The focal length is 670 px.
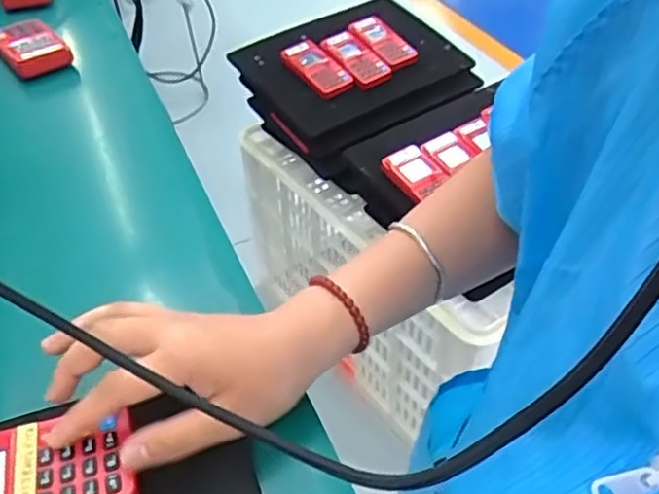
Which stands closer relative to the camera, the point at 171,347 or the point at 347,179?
the point at 171,347

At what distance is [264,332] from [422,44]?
82.9 centimetres

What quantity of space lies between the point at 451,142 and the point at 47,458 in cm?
70.4

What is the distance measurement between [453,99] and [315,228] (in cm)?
30.5

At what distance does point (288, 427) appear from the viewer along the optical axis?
0.39m

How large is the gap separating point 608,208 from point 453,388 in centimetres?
23.5

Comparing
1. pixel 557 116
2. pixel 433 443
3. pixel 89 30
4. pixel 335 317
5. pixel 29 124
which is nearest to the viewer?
pixel 557 116

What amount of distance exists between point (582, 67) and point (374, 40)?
0.84 meters

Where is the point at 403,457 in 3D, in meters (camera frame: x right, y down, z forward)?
(0.132, 0.377, 1.196)

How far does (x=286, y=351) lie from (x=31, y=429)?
0.473ft

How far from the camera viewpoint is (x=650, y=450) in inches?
8.53

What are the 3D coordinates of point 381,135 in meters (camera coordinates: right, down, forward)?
(0.075, -0.163, 0.977)

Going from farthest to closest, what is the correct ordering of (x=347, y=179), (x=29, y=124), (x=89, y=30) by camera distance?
(x=347, y=179) → (x=89, y=30) → (x=29, y=124)

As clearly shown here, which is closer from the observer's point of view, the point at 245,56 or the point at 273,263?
the point at 245,56

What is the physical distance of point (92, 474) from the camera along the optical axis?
0.35 meters

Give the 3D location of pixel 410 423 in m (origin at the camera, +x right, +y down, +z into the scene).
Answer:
(0.138, 0.301, 1.140)

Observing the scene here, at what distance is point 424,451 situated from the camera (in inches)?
17.53

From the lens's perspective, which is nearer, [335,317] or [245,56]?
[335,317]

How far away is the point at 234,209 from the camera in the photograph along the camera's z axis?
230.4 centimetres

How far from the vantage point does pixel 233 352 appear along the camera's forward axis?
0.37 meters

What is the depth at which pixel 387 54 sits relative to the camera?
106.8cm

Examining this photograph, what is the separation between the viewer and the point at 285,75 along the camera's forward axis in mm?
1085

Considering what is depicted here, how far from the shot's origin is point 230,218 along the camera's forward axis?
2.31 metres
